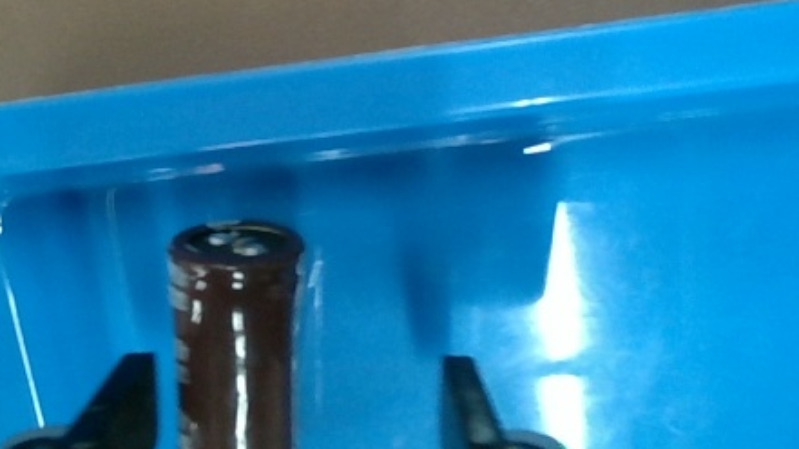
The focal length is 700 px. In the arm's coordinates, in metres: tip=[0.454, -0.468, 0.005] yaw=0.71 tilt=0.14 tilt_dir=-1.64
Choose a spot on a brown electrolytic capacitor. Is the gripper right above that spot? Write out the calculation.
Brown electrolytic capacitor: at (236, 366)
Going straight down, the gripper lands at: (296, 412)
Error right in the picture ≈ -0.010 m
Error up in the picture ≈ 0.021 m
Picture right, in the arm's axes = (cos(yaw), sin(yaw)) = (cos(0.71), sin(0.71)) = (0.758, 0.652)
Picture up, in the arm's axes = (-sin(yaw), cos(yaw)) = (-0.652, 0.758)
Move = error right × picture right + error up × picture up = -0.010 × (0.758, 0.652) + 0.021 × (-0.652, 0.758) = (-0.021, 0.009) m
Goal = tip + move = (0.454, -0.468) + (-0.021, 0.009) = (0.433, -0.459) m
Length of the move = √((-0.021)² + 0.009²) = 0.023 m
Lined up (within 0.02 m)? 0.023 ≥ 0.02, so no
